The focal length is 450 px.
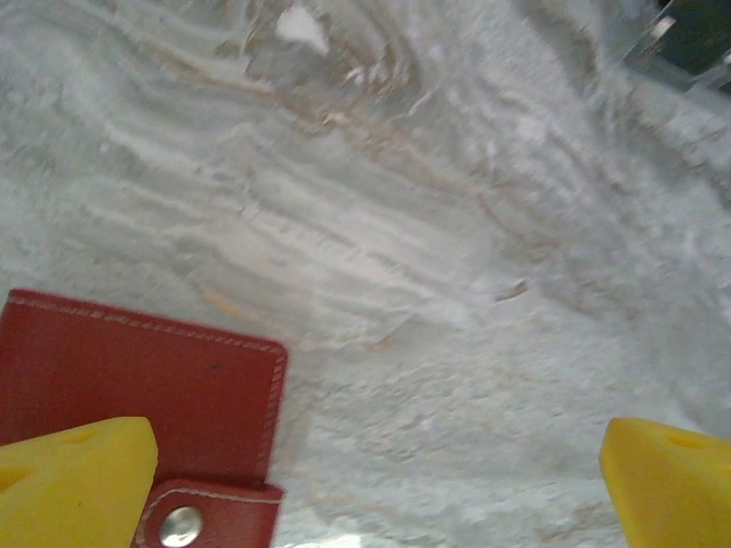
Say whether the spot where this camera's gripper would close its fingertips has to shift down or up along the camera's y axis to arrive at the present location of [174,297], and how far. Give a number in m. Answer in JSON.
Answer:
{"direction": "up", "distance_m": 0.028}

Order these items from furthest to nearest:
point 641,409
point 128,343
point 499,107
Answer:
point 641,409 > point 499,107 > point 128,343

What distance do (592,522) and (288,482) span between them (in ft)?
0.556

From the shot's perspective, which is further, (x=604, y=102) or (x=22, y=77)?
(x=604, y=102)

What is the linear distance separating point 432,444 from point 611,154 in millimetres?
216

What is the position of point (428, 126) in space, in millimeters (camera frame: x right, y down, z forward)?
(26, -68, 204)

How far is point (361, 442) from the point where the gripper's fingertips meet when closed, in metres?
0.078

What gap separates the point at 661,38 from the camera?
28.7cm

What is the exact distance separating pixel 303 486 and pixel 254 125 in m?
0.128

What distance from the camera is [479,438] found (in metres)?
0.195

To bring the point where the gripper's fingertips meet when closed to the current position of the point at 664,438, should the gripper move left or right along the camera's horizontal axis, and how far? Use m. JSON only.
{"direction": "right", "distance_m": 0.050}

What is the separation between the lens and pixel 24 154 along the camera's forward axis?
0.124 m

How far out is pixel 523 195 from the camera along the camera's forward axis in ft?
0.759

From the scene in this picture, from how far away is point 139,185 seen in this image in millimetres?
138

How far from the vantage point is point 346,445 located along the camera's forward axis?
0.163 meters

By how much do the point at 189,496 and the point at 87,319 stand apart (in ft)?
0.174

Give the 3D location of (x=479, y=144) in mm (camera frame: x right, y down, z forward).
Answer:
(53, -64, 219)

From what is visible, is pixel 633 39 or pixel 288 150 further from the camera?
pixel 633 39

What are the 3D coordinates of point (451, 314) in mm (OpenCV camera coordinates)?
(35, 17, 196)

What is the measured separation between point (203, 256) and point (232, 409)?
0.049 metres

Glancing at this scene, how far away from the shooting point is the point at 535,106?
24.6cm

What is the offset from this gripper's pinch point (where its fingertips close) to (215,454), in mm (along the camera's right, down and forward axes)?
(-46, 16, 34)

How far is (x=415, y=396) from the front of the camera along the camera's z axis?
18.1 cm

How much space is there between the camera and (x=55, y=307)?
0.110 meters

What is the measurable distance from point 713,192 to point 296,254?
35.7cm

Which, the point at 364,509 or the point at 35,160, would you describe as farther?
the point at 364,509

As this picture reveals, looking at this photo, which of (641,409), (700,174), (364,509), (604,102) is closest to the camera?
(364,509)
